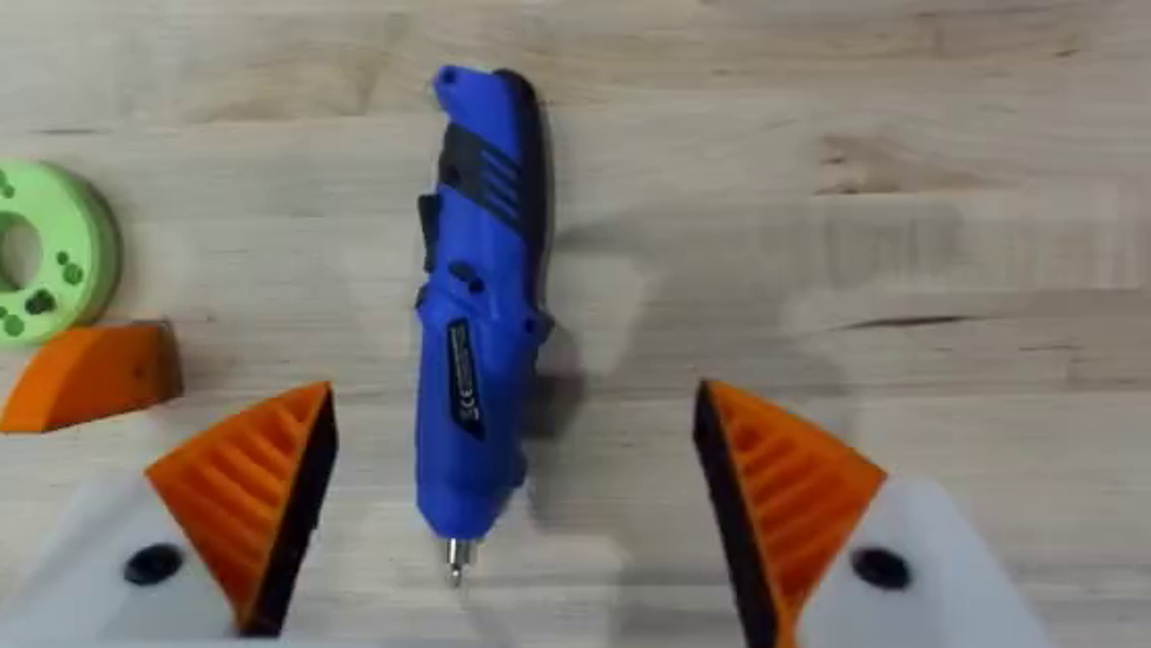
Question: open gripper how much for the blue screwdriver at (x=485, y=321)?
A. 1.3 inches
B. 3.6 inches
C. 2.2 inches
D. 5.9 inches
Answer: C.

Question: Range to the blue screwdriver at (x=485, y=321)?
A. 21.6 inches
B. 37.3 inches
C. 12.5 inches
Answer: C.

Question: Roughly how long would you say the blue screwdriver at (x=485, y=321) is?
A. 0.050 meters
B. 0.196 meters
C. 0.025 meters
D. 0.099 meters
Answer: B.

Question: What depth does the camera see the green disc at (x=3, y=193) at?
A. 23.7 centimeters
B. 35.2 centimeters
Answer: B.

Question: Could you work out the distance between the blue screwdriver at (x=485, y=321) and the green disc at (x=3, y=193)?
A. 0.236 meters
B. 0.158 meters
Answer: A.

